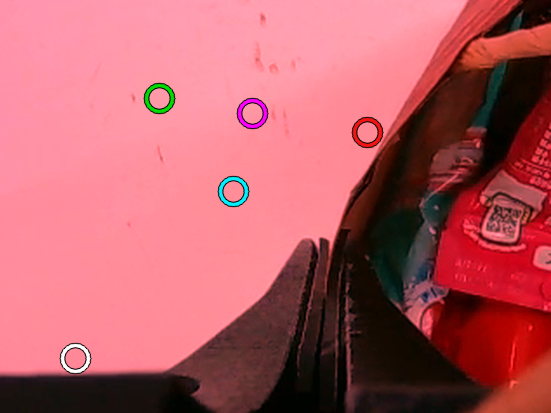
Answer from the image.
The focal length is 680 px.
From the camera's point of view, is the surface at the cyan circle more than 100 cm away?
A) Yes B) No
B
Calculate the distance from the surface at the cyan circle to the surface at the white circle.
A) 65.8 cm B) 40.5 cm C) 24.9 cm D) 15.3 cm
D
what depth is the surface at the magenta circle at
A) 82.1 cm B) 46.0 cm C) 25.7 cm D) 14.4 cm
B
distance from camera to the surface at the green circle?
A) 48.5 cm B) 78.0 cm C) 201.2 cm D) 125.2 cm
A
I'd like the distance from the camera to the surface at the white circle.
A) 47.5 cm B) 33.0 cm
A
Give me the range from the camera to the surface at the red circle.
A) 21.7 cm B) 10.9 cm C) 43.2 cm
C
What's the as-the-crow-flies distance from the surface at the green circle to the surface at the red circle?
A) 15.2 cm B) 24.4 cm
A
